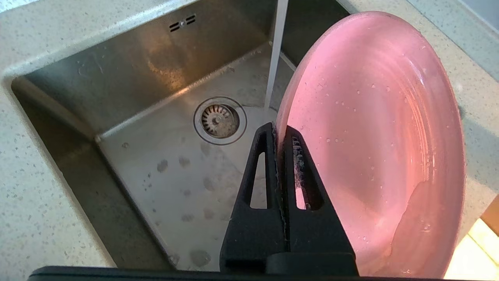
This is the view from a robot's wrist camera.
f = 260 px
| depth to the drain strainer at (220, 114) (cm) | 58 |
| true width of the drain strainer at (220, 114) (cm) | 12 |
